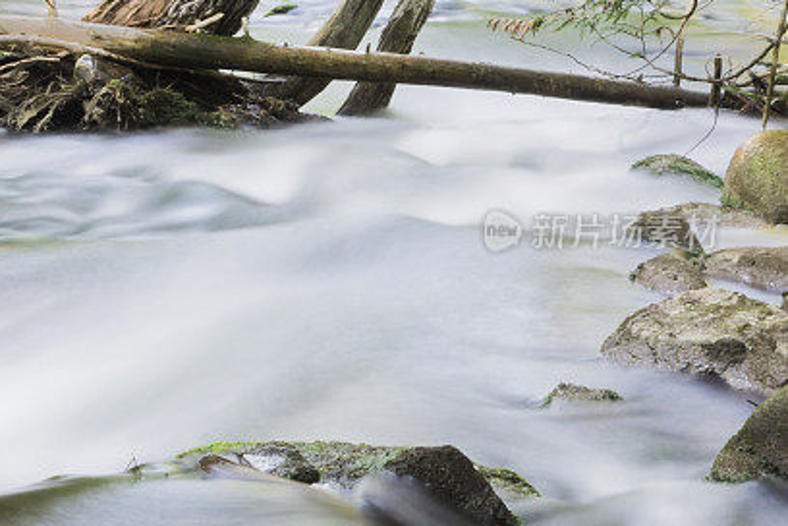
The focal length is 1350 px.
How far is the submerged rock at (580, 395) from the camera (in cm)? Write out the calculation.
Endpoints: (542, 399), (621, 396)
Actual size ≈ 30.8 cm
Apparent size = √((621 - 542)² + (399 - 396)²) = 79 px
Depth = focal length × actual size / apparent size = 1350 × 30.8 / 79 = 526.3 cm
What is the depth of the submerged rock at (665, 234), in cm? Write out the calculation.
Endpoints: (629, 227), (701, 247)
Actual size ≈ 40.7 cm
Apparent size = √((701 - 629)² + (247 - 227)²) = 75 px
Depth = focal length × actual size / apparent size = 1350 × 40.7 / 75 = 732.6 cm
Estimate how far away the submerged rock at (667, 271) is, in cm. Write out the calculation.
Endpoints: (630, 280), (702, 267)
Actual size ≈ 35.1 cm
Apparent size = √((702 - 630)² + (280 - 267)²) = 73 px
Depth = focal length × actual size / apparent size = 1350 × 35.1 / 73 = 649.1 cm
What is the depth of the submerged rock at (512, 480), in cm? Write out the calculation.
Endpoints: (476, 466), (538, 497)
Actual size ≈ 23.6 cm
Apparent size = √((538 - 476)² + (497 - 466)²) = 69 px
Depth = focal length × actual size / apparent size = 1350 × 23.6 / 69 = 461.7 cm
